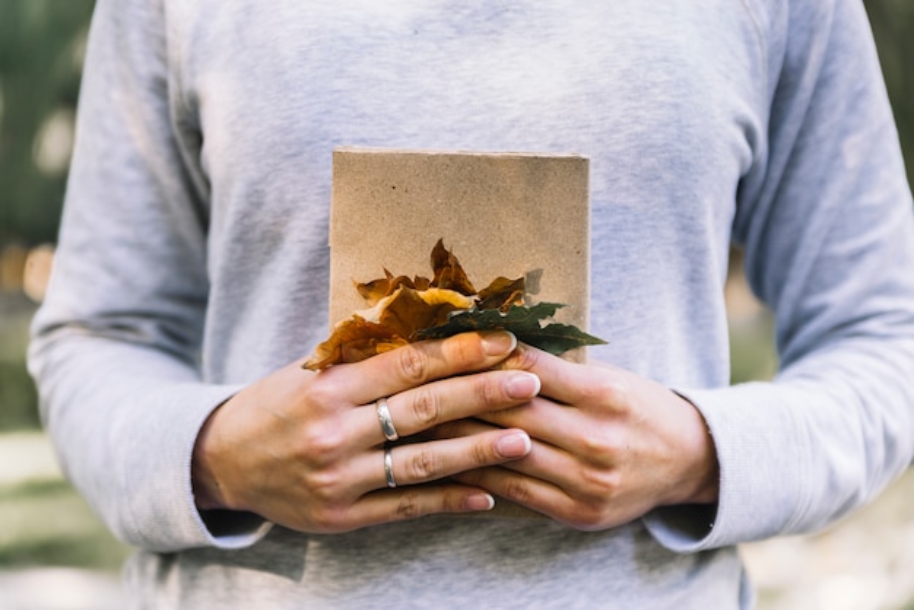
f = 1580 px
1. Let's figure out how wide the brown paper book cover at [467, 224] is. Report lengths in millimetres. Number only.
124
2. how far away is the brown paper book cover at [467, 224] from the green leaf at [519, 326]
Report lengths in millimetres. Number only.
61
